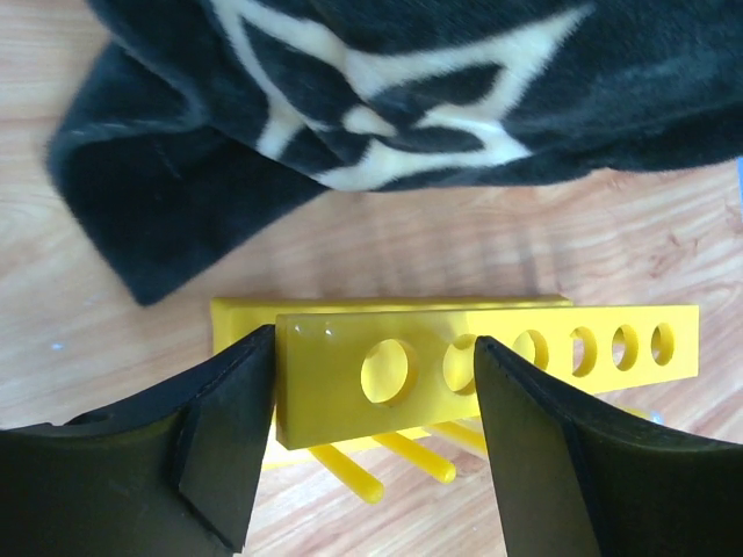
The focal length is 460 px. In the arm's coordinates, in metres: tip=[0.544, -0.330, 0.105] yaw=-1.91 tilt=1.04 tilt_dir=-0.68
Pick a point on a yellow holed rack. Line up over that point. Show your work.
Yellow holed rack: pixel (375, 371)
Where the gripper would land: (376, 338)
Offset right in the image ≈ 0.002 m
Offset up in the image ≈ -0.011 m
Image right, in the arm's axes = (cos(yaw), sin(yaw)) = (cos(-1.91), sin(-1.91)) = (-0.333, -0.943)
Image up, in the arm's axes = (-sin(yaw), cos(yaw)) = (0.943, -0.333)
Move = offset right × image right + offset up × image up = 0.002 × (-0.333, -0.943) + (-0.011) × (0.943, -0.333) = (-0.011, 0.002) m
New position = tip + move = (0.544, -0.330) + (-0.011, 0.002) = (0.533, -0.328) m
Distance to move = √((-0.011)² + 0.002²) = 0.011 m
Lined up to begin with (within 0.02 m)? 0.011 < 0.02, so yes
